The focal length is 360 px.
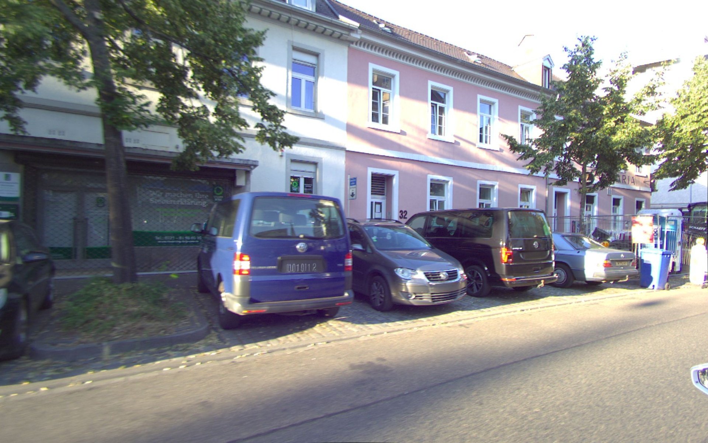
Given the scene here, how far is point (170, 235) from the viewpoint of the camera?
10.5 meters

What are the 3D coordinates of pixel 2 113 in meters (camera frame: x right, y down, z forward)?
(-7.03, -2.11, 7.20)

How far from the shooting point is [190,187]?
11.5m

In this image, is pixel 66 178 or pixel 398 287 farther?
pixel 66 178

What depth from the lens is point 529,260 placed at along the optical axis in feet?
25.5

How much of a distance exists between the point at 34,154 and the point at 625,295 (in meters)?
14.5

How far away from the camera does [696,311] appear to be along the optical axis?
674cm

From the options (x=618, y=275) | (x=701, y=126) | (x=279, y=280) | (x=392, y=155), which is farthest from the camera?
(x=701, y=126)

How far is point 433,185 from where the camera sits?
16.7 metres

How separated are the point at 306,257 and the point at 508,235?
4649 millimetres

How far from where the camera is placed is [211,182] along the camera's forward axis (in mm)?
11001

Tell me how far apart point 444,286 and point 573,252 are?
490 cm

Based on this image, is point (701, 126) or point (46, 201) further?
point (701, 126)

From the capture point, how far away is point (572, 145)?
1363 centimetres

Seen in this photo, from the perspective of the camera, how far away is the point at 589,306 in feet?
23.3

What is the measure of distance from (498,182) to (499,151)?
147 centimetres

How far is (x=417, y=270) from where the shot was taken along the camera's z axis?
6373 millimetres

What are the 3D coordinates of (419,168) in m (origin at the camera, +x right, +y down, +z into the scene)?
(2.64, -2.24, 15.17)

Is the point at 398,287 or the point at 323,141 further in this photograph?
the point at 323,141

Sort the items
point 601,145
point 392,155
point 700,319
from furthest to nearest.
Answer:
point 392,155
point 601,145
point 700,319

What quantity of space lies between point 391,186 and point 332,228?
30.8 feet

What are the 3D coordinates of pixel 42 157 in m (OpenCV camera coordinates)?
(-7.68, -1.57, 8.87)

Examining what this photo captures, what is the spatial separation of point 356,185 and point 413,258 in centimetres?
756
